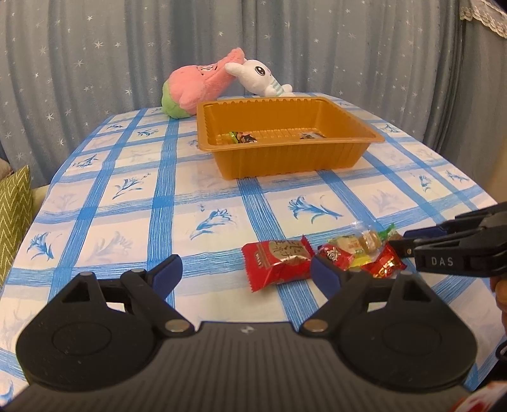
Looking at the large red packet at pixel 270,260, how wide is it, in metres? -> 0.036 metres
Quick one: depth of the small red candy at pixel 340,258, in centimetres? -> 19.4 centimetres
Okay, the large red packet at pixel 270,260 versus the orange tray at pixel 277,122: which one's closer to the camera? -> the large red packet
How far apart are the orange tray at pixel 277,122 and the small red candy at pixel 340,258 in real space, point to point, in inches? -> 13.2 inches
